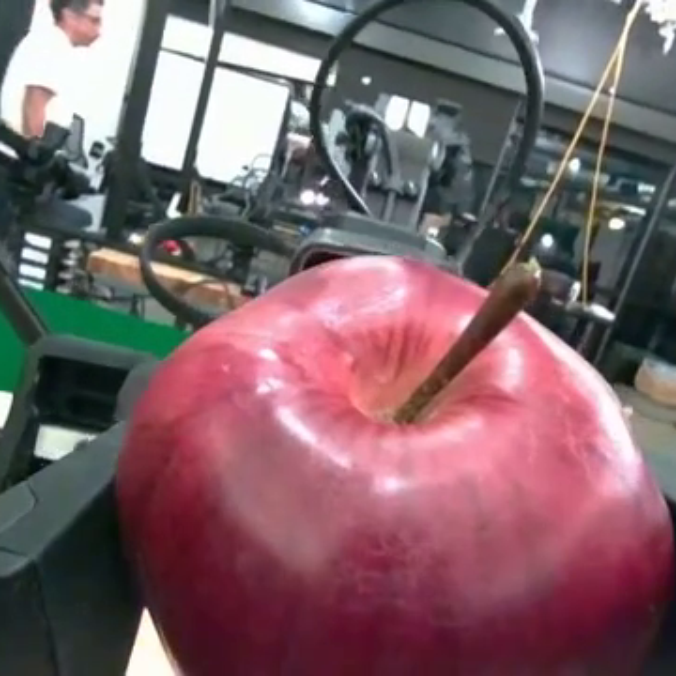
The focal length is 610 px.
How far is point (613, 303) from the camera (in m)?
4.763
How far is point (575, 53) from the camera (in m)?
4.234
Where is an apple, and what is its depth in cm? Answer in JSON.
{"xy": [357, 543], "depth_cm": 5.5}
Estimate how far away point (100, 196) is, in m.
2.038
